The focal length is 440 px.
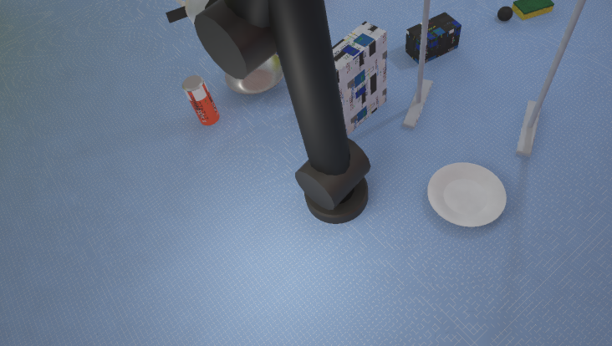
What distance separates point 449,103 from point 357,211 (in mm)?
386

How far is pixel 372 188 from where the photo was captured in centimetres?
96.3

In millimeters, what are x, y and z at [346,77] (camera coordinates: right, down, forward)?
(85, -200, 913)

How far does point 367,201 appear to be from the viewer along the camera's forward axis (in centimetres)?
94.0

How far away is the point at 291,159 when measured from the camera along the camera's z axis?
1.042 metres

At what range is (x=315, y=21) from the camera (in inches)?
22.47

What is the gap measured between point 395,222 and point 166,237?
0.496 meters

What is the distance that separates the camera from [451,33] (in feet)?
3.666

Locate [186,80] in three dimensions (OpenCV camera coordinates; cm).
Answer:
(-28.4, -22.1, 105.2)

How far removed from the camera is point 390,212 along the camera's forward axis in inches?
36.34

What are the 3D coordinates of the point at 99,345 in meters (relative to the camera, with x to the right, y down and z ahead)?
(-0.398, 0.332, 0.855)

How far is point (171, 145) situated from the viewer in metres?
1.122

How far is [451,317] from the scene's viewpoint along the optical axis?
787mm

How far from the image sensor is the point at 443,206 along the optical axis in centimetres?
90.1

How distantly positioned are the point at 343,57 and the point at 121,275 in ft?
2.137

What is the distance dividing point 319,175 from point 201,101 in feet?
1.349

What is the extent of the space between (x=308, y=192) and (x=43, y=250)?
0.620 m

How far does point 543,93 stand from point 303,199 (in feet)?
1.797
